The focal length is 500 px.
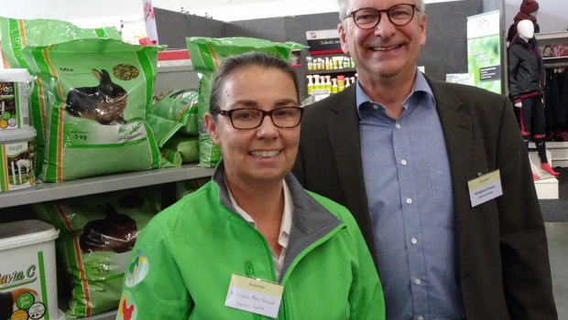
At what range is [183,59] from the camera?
97.5 inches

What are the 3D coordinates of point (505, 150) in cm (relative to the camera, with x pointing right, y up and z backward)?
(70, 3, -159)

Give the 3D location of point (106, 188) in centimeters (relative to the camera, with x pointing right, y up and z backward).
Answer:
(-56, -9, -158)

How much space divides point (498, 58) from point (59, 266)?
654 cm

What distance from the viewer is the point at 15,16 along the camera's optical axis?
388 inches

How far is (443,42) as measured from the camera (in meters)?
7.90

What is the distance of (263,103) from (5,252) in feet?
2.90

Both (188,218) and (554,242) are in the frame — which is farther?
(554,242)

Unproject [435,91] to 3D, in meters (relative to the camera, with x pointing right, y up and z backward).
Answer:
(0.49, 0.22, -1.63)

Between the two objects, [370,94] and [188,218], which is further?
[370,94]

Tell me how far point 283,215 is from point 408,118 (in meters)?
0.54

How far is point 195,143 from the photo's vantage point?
1946 mm

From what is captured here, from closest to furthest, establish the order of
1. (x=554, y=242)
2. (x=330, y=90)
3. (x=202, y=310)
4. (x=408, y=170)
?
(x=202, y=310) → (x=408, y=170) → (x=554, y=242) → (x=330, y=90)

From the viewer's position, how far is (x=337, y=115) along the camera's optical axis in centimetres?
164

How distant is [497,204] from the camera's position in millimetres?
1622

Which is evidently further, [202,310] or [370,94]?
[370,94]

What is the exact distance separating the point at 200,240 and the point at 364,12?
821 millimetres

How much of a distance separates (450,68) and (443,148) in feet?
22.6

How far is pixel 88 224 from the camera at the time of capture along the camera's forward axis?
174 cm

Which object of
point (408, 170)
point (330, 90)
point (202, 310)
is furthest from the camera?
point (330, 90)

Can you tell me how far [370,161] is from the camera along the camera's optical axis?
5.17 feet

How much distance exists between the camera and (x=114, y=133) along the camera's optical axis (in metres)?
1.65

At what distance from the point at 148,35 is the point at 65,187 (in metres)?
1.11
